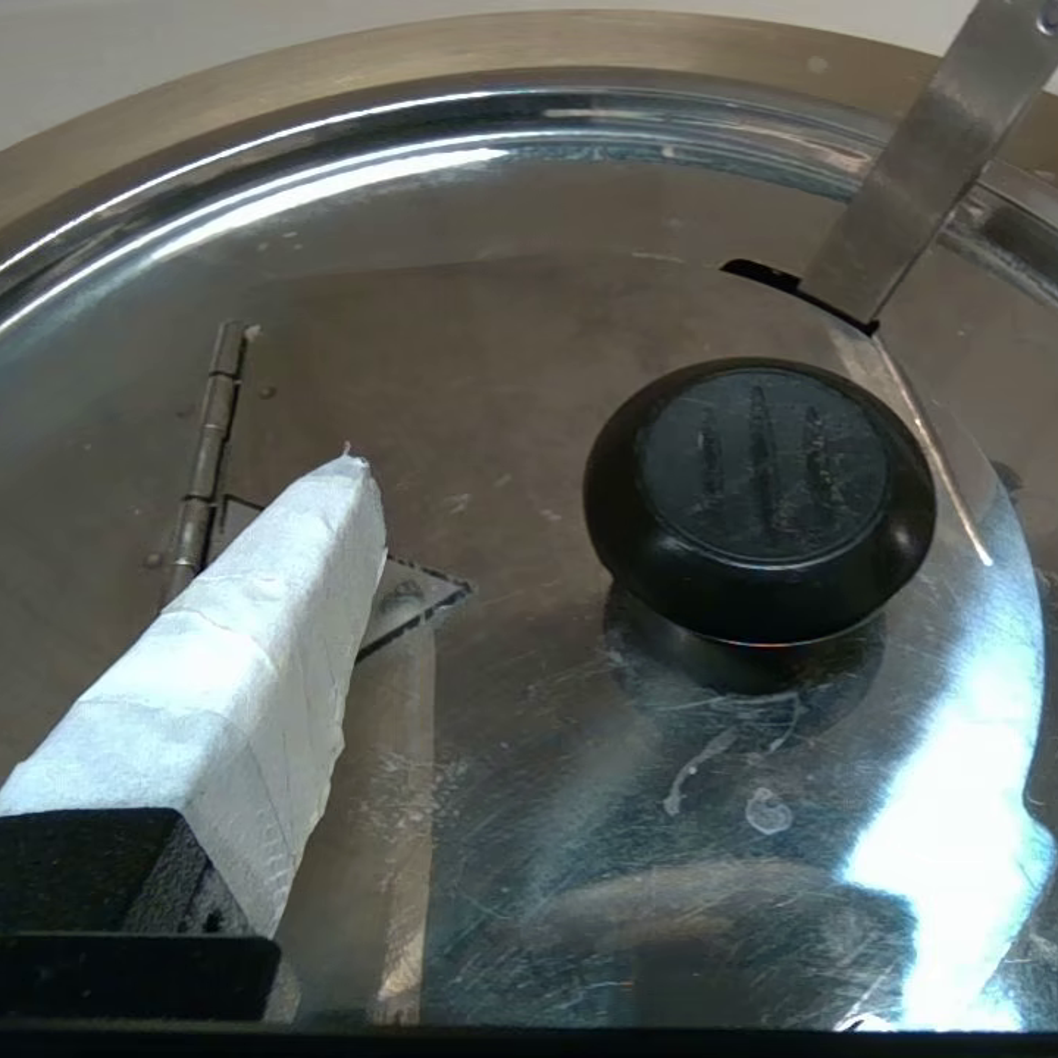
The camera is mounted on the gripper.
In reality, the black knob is 4.3 cm wide.
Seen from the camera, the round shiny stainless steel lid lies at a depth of 17.5 cm.
